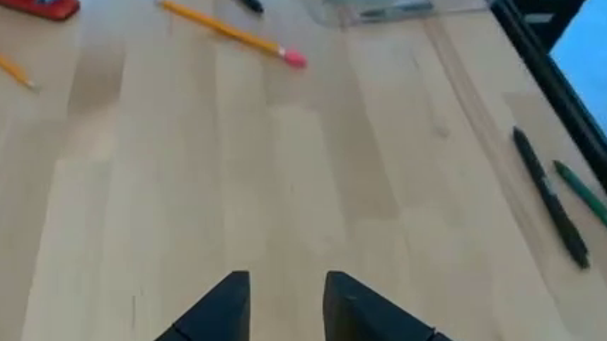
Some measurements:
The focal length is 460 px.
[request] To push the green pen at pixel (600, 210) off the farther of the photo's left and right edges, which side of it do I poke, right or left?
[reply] Right.
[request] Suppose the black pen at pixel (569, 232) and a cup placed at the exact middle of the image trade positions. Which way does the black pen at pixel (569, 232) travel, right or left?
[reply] Left.
